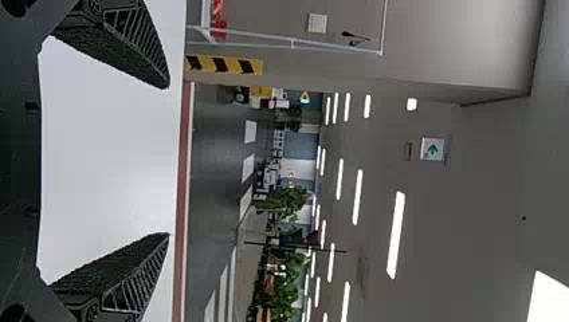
Query: Which of the surface at (497,145) and the surface at (175,283) is at the greater distance from the camera?
Result: The surface at (175,283).
Query: what is distance of the surface at (215,81) to the camera
Result: 2.67m.
Query: What depth does the camera see the surface at (489,81) at?
Result: 2.02m.
Query: The surface at (560,171) and the surface at (318,116): which of them is farther from the lens?
Result: The surface at (318,116).
